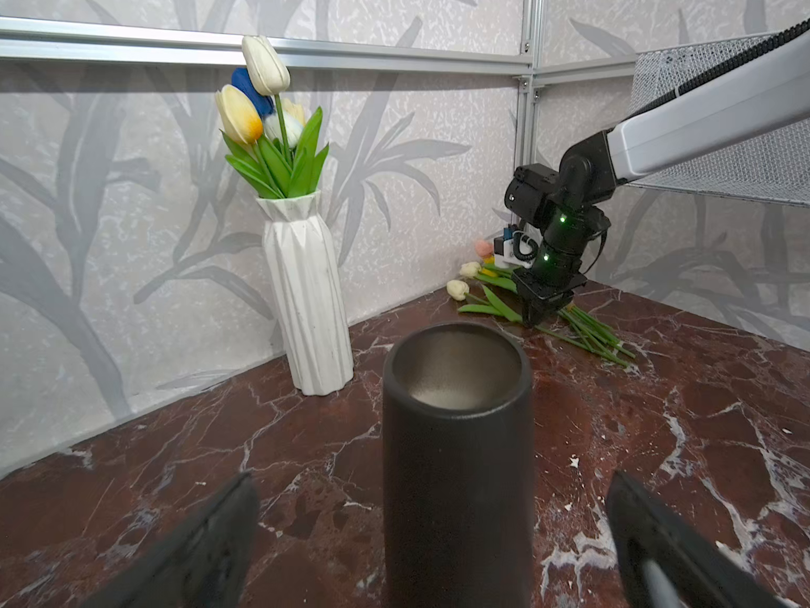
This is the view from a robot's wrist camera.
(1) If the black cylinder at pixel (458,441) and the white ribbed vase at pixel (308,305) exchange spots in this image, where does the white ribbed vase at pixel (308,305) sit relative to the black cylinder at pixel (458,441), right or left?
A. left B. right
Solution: B
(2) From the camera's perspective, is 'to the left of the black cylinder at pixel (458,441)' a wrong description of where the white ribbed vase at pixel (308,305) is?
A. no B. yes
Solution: A
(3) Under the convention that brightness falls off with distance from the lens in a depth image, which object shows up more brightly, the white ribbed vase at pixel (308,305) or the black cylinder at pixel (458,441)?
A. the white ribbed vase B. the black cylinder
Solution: B
